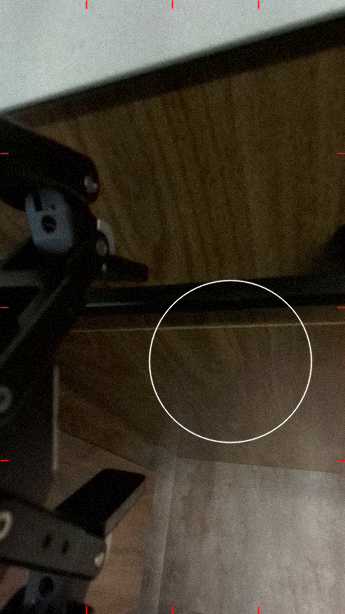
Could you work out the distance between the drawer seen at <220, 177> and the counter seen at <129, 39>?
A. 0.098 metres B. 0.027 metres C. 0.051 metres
C. 0.051 metres
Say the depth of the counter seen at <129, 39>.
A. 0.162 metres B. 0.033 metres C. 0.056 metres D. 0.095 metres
D. 0.095 metres
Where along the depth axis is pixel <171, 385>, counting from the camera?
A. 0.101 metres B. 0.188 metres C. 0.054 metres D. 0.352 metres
D. 0.352 metres
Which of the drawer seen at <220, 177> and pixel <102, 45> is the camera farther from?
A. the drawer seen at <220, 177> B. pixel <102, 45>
A. the drawer seen at <220, 177>
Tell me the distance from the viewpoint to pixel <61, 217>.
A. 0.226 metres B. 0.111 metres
B. 0.111 metres
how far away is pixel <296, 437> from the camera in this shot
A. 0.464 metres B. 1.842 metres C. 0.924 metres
A. 0.464 metres
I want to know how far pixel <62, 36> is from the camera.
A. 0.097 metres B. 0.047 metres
A. 0.097 metres
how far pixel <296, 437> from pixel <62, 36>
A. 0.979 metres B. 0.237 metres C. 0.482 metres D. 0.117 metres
C. 0.482 metres
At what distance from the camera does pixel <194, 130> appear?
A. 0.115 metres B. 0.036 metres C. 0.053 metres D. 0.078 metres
A. 0.115 metres
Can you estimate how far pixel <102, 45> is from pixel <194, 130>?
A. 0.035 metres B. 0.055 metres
A. 0.035 metres
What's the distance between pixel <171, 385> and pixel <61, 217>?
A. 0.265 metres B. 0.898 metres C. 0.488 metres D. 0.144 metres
A. 0.265 metres
